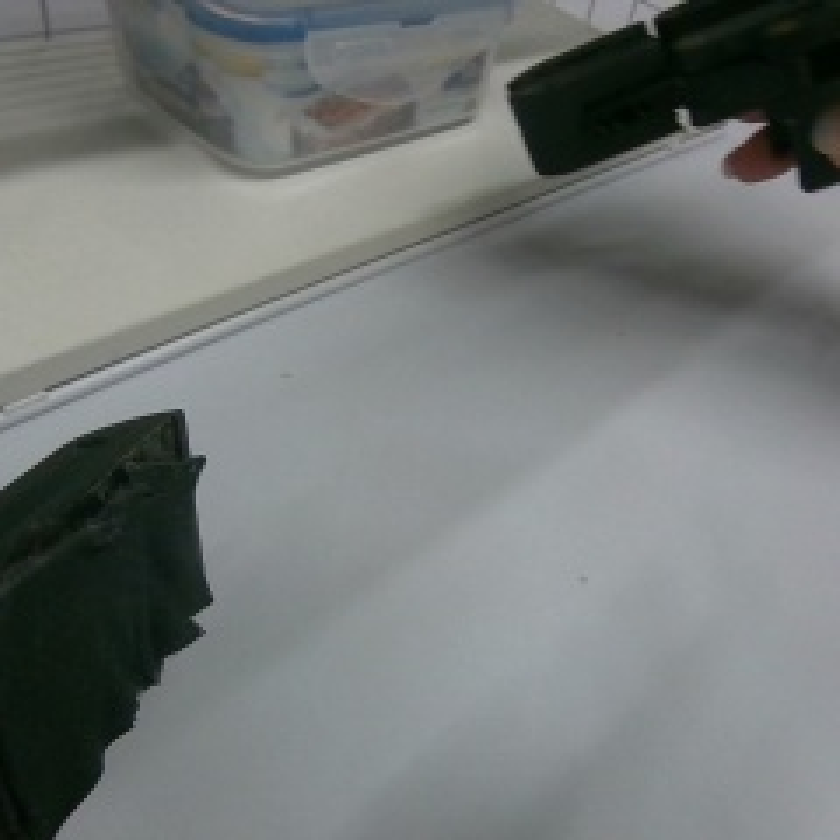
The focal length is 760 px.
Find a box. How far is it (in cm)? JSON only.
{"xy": [302, 82], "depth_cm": 21.9}
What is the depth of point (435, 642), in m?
0.159
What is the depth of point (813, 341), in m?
0.267
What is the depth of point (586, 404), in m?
0.221
